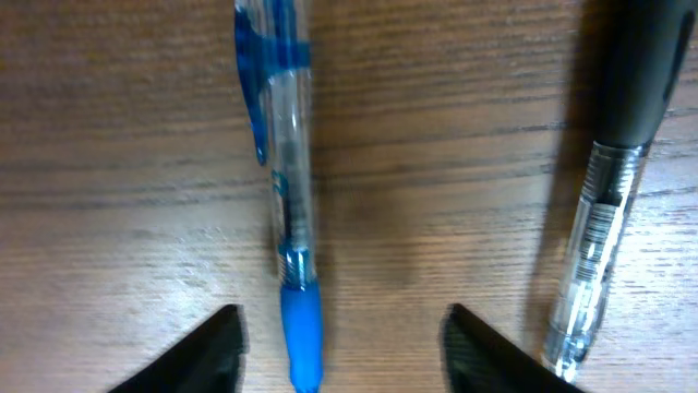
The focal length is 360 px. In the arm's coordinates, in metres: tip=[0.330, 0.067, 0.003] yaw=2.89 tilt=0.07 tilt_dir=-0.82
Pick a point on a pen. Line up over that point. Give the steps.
Pen: at (640, 74)
Where the gripper would land: (349, 291)
Gap right in the image ≈ 0.057 m
Gap up in the image ≈ 0.064 m
Image right, in the arm's axes = (cos(yaw), sin(yaw)) = (cos(2.89), sin(2.89)) = (-0.969, 0.249)
Image up, in the arm's axes = (-sin(yaw), cos(yaw)) = (-0.249, -0.969)
Move = gap right × image right + gap up × image up = 0.057 × (-0.969, 0.249) + 0.064 × (-0.249, -0.969) = (-0.071, -0.048) m
Target = tip + move = (0.330, 0.067) + (-0.071, -0.048) = (0.259, 0.019) m
Length of the move = √((-0.071)² + (-0.048)²) = 0.086 m
Lined up before the move (within 0.02 m)? 0.086 ≥ 0.02, so no
